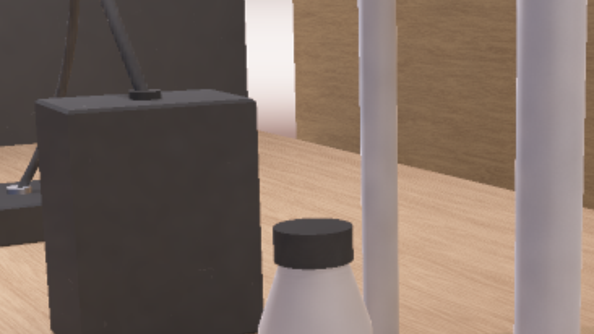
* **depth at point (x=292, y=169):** 134 cm
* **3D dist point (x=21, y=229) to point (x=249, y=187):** 34 cm
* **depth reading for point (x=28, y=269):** 92 cm
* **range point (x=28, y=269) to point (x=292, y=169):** 48 cm
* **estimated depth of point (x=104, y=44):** 162 cm
